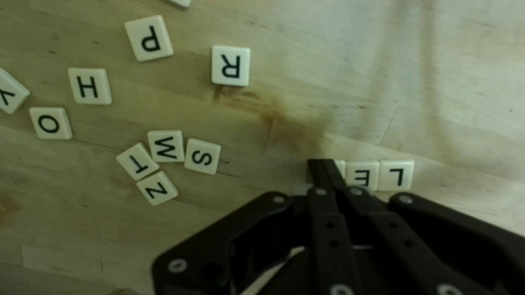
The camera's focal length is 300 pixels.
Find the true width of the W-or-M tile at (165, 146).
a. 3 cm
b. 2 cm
b.
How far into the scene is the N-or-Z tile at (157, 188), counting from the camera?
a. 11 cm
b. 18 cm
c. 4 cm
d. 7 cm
b.
